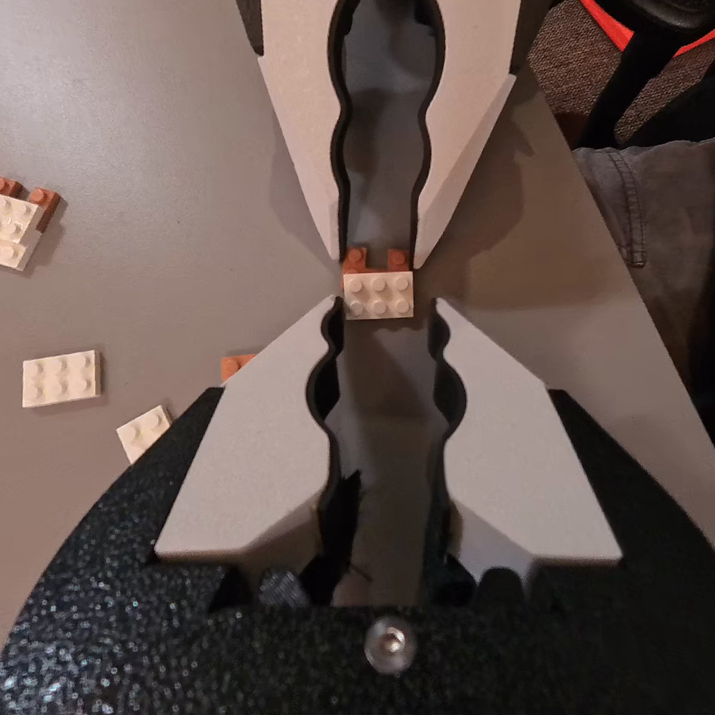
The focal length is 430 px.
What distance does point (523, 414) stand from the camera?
8.6 centimetres

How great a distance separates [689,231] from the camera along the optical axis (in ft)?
0.78

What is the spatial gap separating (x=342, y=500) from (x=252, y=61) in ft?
0.59

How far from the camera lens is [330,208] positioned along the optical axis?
0.14 metres

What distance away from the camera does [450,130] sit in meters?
0.12

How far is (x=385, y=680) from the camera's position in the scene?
0.157 ft

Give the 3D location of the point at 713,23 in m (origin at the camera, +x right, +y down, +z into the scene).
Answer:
(0.154, -0.144, 0.170)

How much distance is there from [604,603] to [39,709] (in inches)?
2.69

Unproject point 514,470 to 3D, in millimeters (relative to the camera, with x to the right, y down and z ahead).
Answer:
(28, 20, 74)

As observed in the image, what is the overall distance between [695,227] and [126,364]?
0.30 m

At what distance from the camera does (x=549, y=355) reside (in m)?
0.15

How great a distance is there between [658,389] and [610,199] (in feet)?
0.52

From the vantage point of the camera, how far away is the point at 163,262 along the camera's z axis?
165 mm

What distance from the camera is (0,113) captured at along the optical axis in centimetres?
18.1

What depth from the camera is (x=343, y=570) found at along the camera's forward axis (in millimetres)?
141

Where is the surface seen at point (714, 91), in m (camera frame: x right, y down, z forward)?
(0.351, -0.260, 0.388)

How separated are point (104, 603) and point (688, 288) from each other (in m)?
0.30
